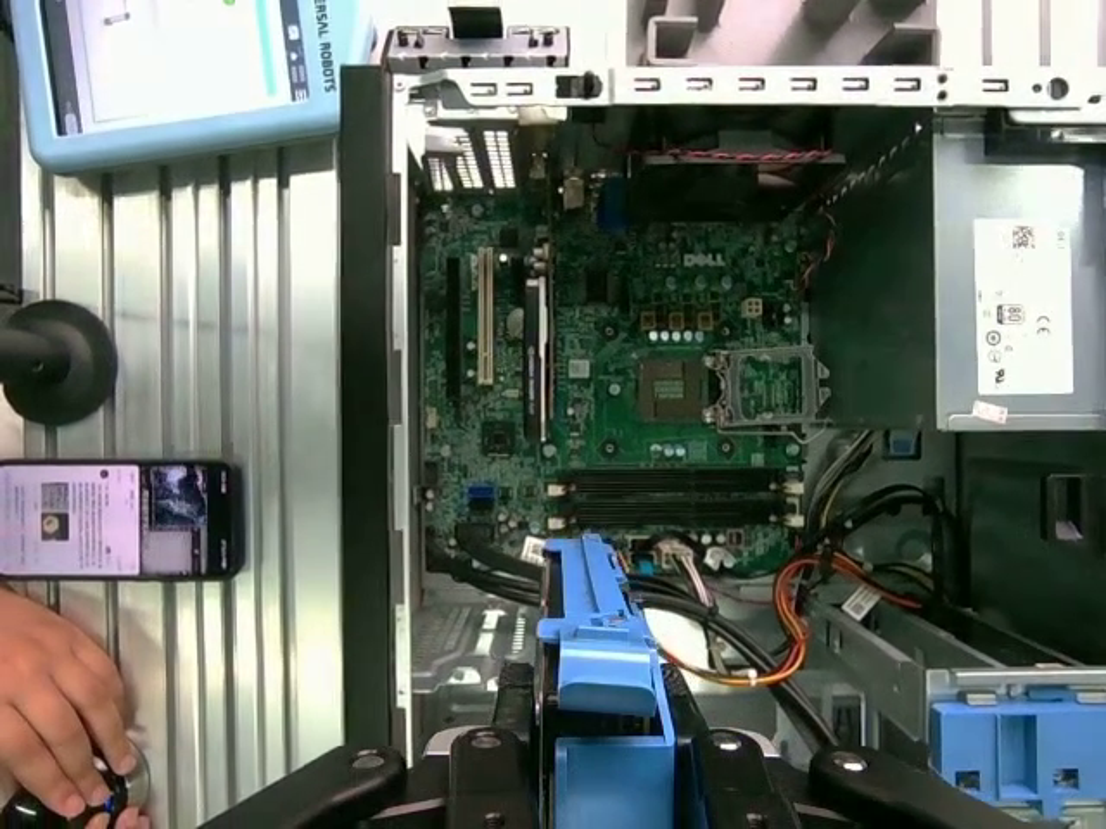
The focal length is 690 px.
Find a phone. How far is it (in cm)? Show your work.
Location: (82, 518)
Edges: (121, 461), (121, 579)
Size in pixels = 579 - 461 = 118 px
Actual size ≈ 7.7 cm
Depth = focal length * actual size / size in pixels = 690 * 7.7 / 118 = 45.0 cm
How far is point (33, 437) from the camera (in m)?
0.453
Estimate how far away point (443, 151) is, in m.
0.335
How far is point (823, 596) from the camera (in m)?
0.431
